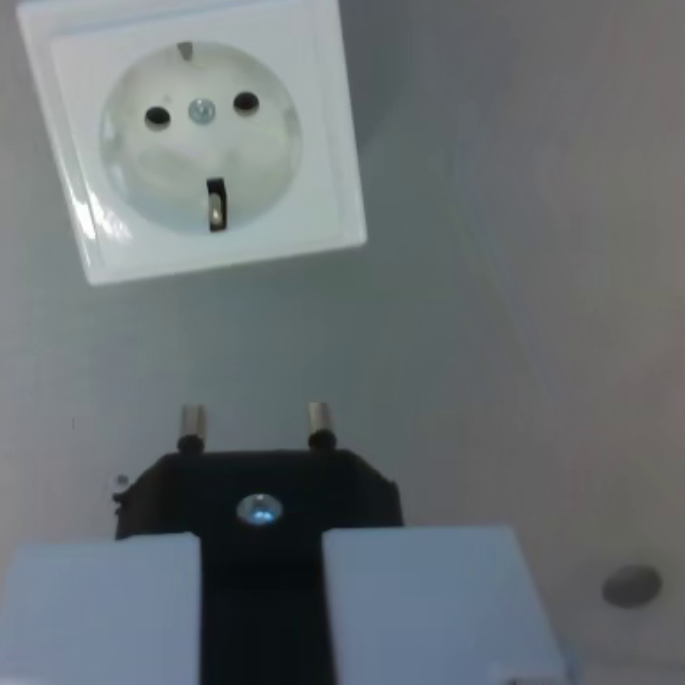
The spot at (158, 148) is 3.5 cm above the work surface.
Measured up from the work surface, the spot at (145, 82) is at 4.0 cm.
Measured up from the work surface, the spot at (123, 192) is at 5.0 cm.
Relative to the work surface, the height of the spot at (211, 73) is 3.7 cm.
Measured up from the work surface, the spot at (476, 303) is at 0.0 cm.
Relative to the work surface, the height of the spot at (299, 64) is 5.1 cm.
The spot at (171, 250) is 5.2 cm above the work surface.
